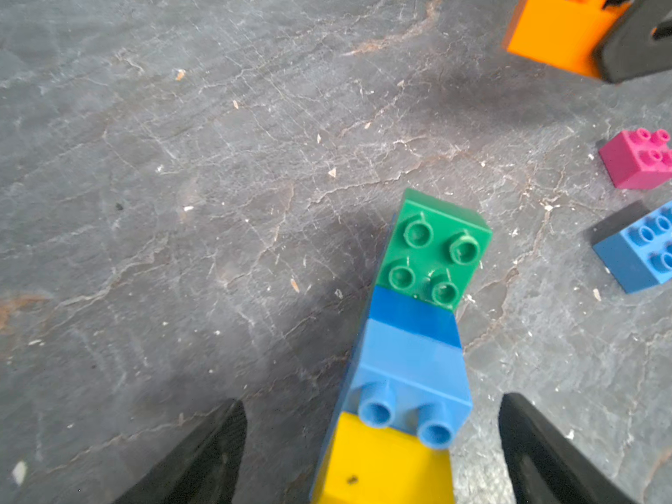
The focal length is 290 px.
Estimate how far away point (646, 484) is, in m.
0.131
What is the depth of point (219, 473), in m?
0.086
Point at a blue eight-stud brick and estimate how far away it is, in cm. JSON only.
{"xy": [659, 244], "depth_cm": 16.2}
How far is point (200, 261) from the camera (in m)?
0.138
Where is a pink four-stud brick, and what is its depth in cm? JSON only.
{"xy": [641, 157], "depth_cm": 18.7}
